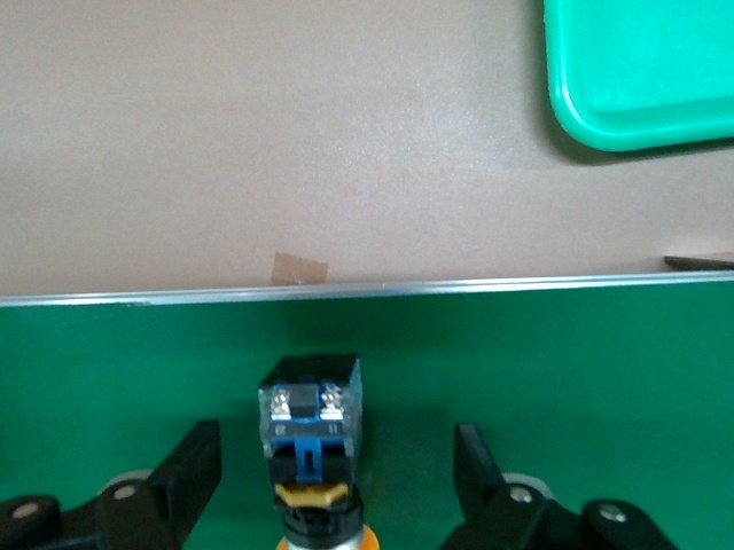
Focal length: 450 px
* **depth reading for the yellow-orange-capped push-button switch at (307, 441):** 12 cm
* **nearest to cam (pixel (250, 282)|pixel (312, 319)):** pixel (312, 319)
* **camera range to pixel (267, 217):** 24 cm
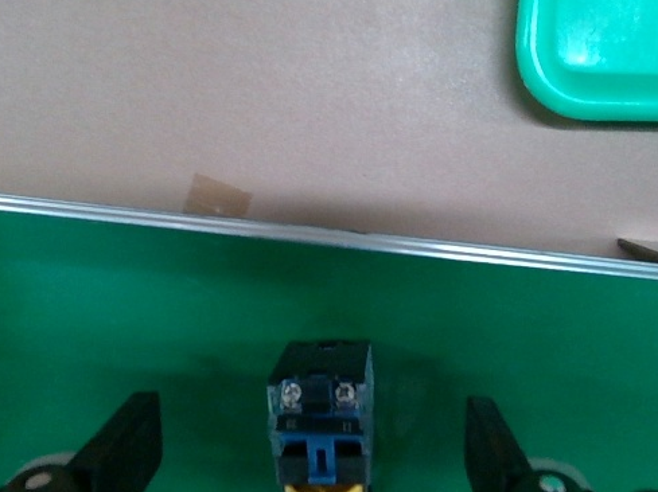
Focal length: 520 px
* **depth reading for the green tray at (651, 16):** 21 cm
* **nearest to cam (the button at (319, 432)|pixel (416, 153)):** the button at (319, 432)
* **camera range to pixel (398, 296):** 18 cm
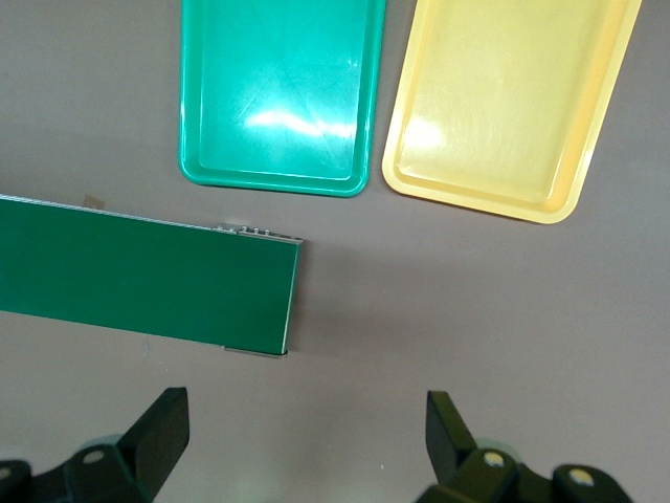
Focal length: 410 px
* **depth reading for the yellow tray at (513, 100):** 53 cm
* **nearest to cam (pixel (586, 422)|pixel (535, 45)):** pixel (535, 45)
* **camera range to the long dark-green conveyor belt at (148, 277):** 52 cm
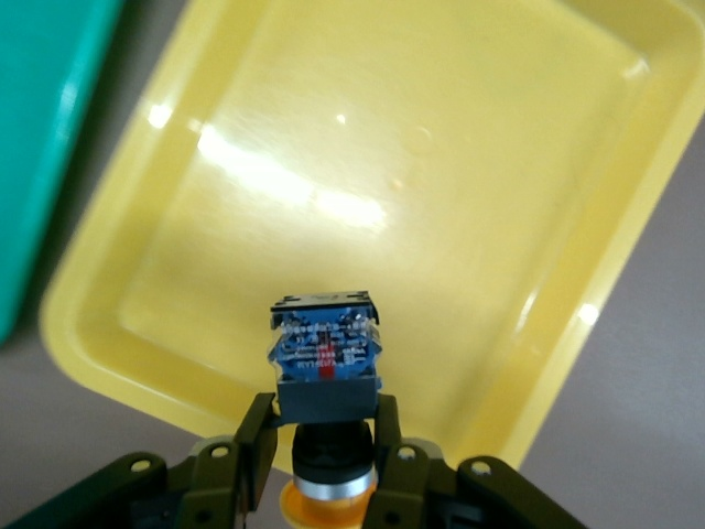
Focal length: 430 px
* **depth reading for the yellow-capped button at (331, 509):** 14 cm
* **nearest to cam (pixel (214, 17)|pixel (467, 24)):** pixel (214, 17)
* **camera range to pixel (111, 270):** 22 cm
